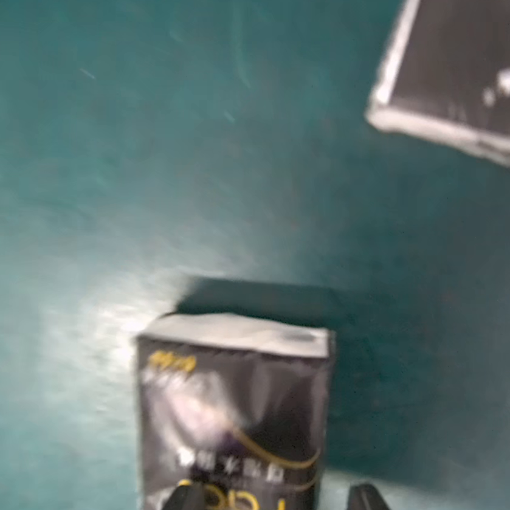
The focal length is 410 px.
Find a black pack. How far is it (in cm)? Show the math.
Pixel: (234, 376)
Opposite edges: (140, 456), (322, 470)
Size in pixels = sqrt((322 - 140)^2 + (470 - 456)^2) = 183 px
Actual size ≈ 4.3 cm
Depth = focal length * actual size / size in pixels = 410 * 4.3 / 183 = 9.6 cm
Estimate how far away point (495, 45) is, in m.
0.072
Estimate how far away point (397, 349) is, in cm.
10.8
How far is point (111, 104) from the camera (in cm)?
10.9
